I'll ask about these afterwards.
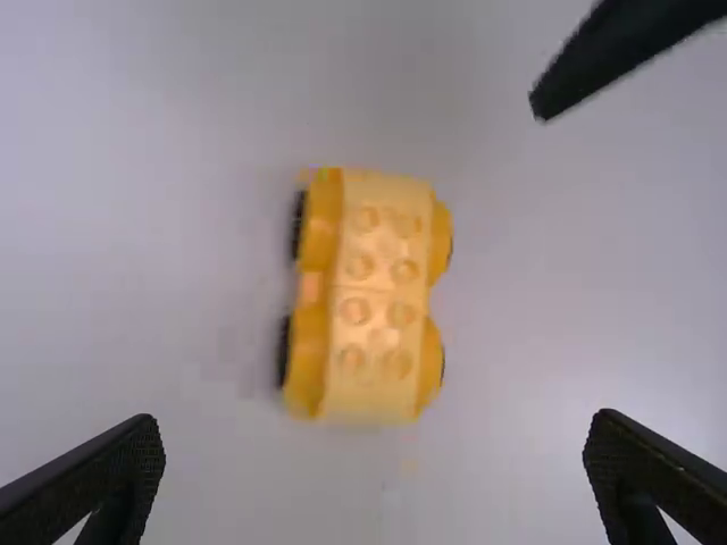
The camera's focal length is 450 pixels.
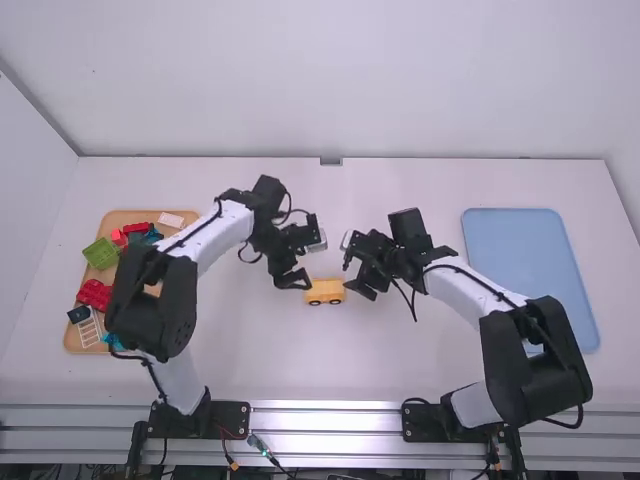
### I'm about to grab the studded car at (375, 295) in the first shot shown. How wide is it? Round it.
0.05 m

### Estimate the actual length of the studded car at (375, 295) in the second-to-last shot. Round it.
0.09 m

